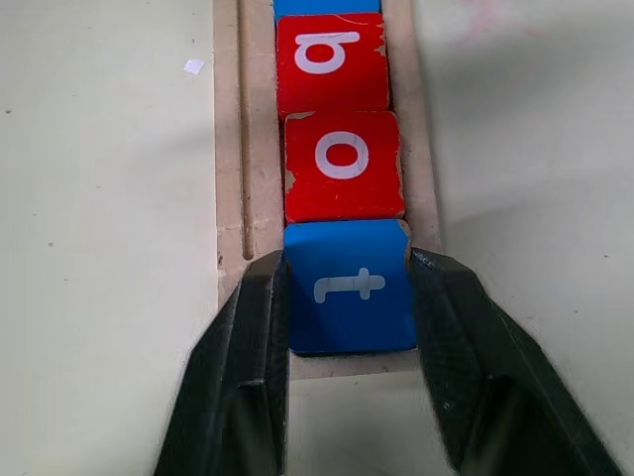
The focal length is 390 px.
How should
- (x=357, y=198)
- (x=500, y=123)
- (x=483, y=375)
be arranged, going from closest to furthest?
1. (x=483, y=375)
2. (x=357, y=198)
3. (x=500, y=123)

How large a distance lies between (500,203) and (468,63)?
48 mm

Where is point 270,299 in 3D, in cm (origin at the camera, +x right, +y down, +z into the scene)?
(-0.8, 1.2, 7.5)

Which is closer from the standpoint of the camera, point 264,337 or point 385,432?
point 264,337

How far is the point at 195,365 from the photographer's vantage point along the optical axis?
0.06 metres

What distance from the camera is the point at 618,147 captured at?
4.80 inches

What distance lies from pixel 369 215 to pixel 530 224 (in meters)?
0.06

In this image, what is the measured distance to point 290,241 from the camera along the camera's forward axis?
0.10 m

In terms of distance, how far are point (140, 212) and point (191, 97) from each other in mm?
41

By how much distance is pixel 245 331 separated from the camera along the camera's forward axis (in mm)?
67

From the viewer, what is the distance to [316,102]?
0.359ft

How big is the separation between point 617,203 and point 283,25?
115mm

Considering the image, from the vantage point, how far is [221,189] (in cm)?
11.9

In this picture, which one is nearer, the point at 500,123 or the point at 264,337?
the point at 264,337

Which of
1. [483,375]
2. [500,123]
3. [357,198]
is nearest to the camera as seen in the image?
[483,375]

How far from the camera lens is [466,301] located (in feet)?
0.23

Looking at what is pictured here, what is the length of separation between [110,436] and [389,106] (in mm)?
128

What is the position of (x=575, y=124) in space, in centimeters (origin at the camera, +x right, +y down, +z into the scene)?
(8.3, -3.6, 12.4)

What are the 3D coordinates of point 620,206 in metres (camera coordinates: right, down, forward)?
(0.094, -0.009, 0.119)

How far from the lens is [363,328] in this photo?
0.09m

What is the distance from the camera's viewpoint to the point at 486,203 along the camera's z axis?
119 millimetres

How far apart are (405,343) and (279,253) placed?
3.7 cm

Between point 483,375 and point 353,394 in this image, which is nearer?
point 483,375
